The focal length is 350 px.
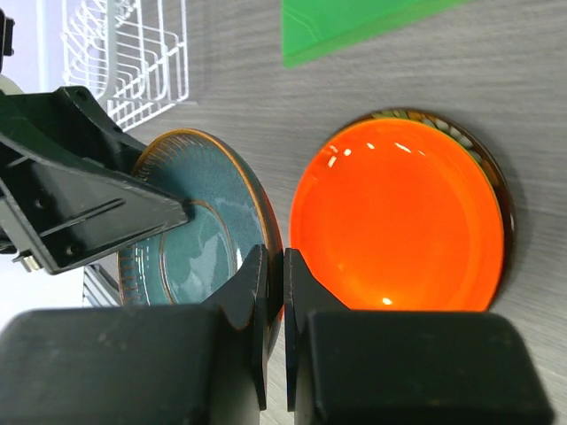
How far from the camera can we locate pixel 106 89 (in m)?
0.332

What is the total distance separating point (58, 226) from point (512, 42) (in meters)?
0.270

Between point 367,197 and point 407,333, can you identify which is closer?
point 407,333

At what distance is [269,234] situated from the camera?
5.30 inches

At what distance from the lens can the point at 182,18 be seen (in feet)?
1.476

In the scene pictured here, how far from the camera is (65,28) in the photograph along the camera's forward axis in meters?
0.647

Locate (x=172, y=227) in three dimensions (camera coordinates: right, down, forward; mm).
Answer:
(-60, 8, 185)

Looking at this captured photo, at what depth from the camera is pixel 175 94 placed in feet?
1.538

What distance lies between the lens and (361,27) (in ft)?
0.850

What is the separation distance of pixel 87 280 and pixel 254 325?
0.844 metres

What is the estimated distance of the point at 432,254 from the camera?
0.214 metres

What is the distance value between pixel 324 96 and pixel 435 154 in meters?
0.121

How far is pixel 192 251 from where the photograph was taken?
189 millimetres

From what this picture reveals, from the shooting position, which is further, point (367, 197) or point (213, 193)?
point (367, 197)

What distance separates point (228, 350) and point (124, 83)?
659mm

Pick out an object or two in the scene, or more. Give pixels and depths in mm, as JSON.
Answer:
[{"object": "dark grey-blue plate", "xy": [199, 231], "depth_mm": 184}]

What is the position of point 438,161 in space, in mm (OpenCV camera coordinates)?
(88, -29, 198)

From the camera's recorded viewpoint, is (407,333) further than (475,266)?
No
